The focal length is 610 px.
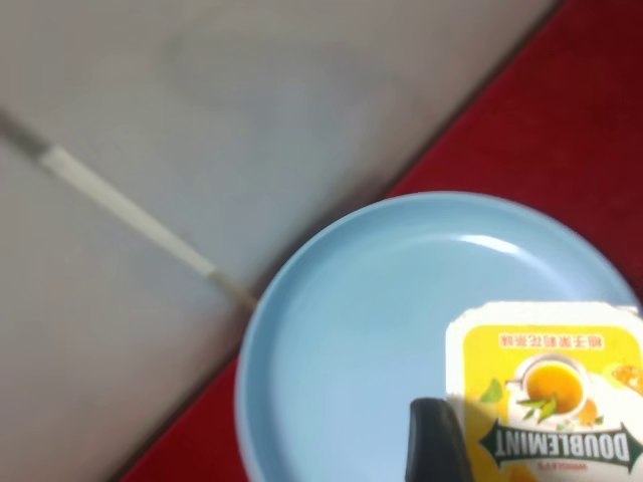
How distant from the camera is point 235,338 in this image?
399mm

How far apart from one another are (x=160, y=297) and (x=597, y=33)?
0.314m

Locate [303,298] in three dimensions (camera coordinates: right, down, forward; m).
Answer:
(-0.011, 0.036, 0.373)

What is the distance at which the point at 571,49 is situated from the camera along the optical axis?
0.390m

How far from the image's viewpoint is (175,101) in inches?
11.04

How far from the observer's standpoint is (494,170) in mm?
377

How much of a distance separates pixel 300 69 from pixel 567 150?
16.9cm

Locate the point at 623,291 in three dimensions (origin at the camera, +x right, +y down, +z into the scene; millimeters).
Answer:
(156, 27, 320)

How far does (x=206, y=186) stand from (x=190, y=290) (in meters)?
0.072

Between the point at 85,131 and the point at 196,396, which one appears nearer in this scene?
the point at 85,131

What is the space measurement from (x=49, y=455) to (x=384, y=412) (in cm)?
19.2

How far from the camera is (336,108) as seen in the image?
35.3cm

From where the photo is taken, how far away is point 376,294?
365 mm

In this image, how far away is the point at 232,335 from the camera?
400mm

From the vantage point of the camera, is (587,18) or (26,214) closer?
(26,214)

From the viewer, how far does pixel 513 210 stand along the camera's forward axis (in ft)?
1.136

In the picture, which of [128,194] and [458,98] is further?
[458,98]

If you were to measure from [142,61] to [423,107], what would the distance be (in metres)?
0.202

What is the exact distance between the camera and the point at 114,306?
32.6 cm

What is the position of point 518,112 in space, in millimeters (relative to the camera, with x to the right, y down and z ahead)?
(124, -80, 387)

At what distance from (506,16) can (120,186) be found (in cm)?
26.6
